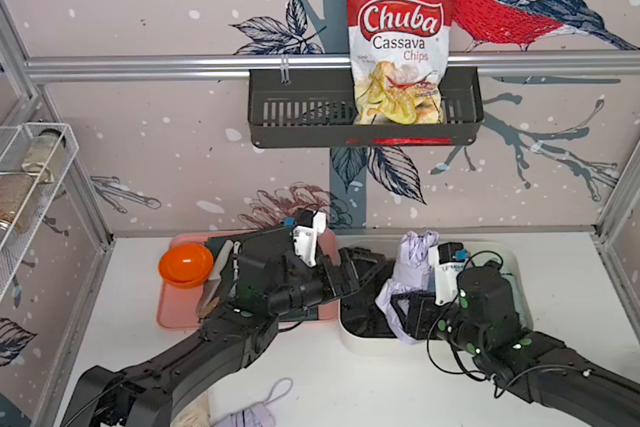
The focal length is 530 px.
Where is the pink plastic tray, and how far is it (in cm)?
(180, 237), 120.9 cm
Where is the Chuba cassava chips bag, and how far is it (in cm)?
(400, 27), 82.8 cm
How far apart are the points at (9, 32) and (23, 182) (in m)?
0.283
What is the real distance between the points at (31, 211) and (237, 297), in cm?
37.4
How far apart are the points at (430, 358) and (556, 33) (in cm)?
63.7
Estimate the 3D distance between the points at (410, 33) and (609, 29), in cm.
38.7
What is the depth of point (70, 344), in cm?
110.4
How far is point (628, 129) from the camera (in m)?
1.100
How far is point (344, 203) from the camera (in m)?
1.231
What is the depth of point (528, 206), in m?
1.238
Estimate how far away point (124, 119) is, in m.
1.067
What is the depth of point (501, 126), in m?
1.101
